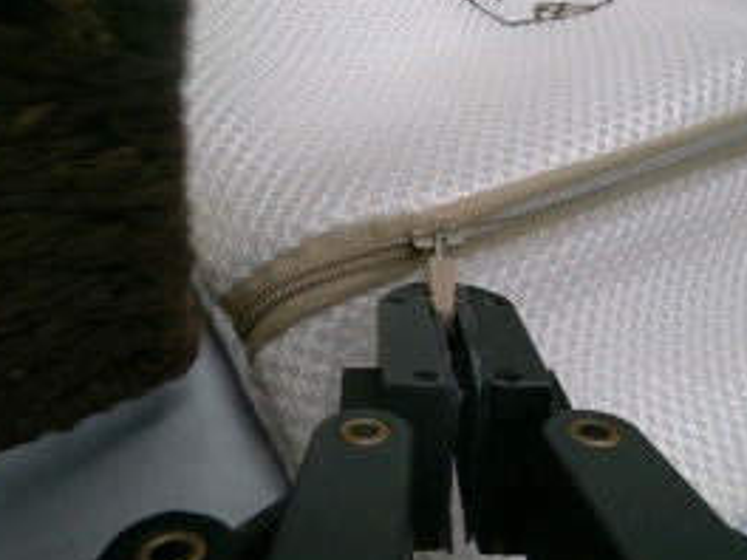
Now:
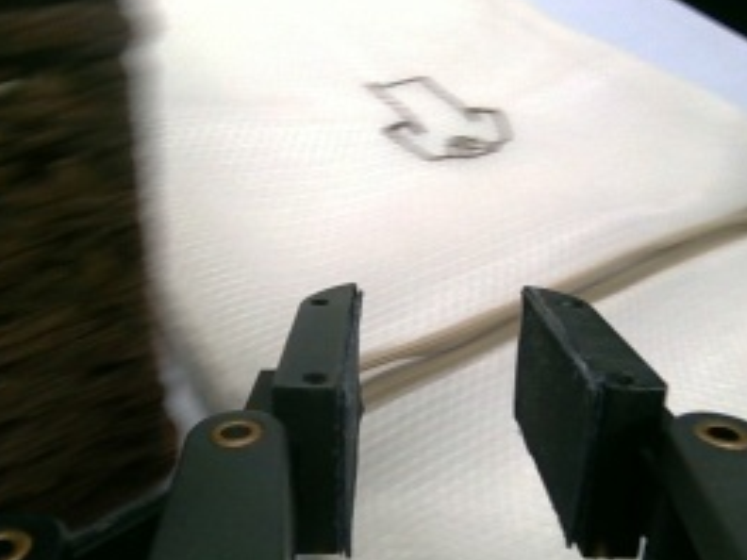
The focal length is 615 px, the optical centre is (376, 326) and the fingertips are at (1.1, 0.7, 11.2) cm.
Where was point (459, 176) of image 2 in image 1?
[548, 39]
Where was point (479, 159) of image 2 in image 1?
[573, 20]
